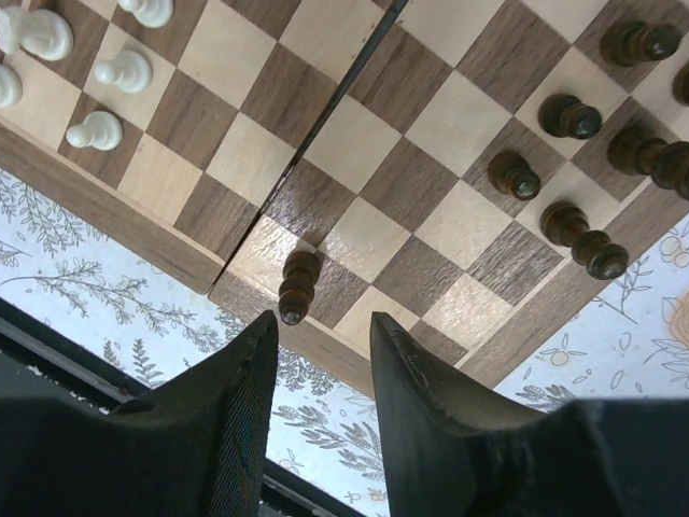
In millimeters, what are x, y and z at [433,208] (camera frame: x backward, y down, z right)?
(-200, -21, 37)

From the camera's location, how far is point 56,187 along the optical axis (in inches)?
8.07

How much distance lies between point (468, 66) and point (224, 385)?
15.0 cm

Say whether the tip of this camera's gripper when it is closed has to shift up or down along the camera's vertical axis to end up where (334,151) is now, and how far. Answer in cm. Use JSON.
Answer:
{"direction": "up", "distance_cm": 6.4}

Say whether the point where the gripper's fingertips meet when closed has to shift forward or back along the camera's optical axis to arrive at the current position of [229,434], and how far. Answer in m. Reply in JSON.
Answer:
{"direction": "back", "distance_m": 0.074}

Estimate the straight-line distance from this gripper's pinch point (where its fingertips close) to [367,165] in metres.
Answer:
0.075

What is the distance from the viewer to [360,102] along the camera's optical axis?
0.184m

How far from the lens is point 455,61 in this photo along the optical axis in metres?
0.176

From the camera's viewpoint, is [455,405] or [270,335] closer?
[455,405]

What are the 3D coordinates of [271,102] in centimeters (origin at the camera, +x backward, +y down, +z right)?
(-18.6, -6.2, -2.9)

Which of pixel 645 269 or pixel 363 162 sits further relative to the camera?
pixel 645 269

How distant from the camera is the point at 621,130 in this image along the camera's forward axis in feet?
0.603

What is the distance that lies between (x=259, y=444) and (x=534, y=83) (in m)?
0.159

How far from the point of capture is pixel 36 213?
0.238 metres

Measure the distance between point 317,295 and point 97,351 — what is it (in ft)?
0.490

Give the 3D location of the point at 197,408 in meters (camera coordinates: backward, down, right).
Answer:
(-0.069, 0.023, -0.022)

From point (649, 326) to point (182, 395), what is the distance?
25.0 cm

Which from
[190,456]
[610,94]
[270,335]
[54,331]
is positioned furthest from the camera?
[54,331]

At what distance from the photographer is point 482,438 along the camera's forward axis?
44mm

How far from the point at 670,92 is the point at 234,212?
0.583 feet

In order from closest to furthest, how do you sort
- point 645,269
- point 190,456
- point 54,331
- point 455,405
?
point 190,456 → point 455,405 → point 645,269 → point 54,331

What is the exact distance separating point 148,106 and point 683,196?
0.196 m

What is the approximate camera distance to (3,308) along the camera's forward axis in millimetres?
265

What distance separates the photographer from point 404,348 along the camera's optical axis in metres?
0.107

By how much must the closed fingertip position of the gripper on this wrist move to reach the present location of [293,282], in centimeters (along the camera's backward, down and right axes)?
(-4.1, -1.0, -1.5)

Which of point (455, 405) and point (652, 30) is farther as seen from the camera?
point (652, 30)

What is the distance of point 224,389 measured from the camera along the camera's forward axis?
0.268ft
